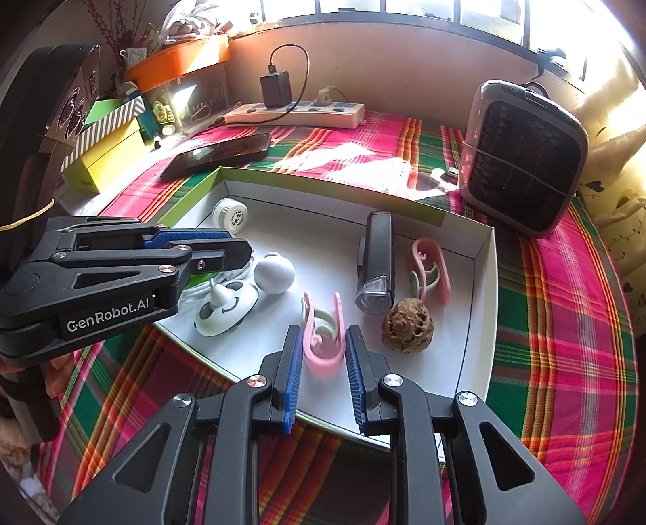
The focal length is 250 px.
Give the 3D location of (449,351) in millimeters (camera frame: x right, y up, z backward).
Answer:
(77, -48, -130)

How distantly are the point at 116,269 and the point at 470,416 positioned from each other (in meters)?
0.13

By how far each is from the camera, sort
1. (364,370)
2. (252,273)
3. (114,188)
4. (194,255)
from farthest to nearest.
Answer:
(114,188)
(252,273)
(194,255)
(364,370)

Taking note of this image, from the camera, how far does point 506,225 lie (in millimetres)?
190

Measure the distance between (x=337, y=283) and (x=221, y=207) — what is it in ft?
0.36

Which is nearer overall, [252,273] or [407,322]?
[407,322]

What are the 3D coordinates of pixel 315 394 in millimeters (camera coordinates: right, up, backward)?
(-3, -66, -123)

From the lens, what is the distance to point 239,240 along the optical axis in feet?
0.45

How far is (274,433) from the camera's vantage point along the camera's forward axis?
0.208 ft

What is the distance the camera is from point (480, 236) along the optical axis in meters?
0.15

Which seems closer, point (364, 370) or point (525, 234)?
point (364, 370)

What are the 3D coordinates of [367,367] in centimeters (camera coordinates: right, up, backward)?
(1.7, -3.5, -8.5)

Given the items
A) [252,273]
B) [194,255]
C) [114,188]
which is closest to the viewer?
[194,255]

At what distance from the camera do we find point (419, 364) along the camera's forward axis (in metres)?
0.13

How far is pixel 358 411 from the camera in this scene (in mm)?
72

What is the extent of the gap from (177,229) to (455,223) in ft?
0.60

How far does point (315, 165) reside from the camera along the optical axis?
0.26 meters

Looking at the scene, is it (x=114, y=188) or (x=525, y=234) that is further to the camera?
(x=114, y=188)

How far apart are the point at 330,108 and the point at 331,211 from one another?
0.848ft

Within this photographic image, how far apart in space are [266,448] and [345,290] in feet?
0.36

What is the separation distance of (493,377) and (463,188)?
17.0 cm

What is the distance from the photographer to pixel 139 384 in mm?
126

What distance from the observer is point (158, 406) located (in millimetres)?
118
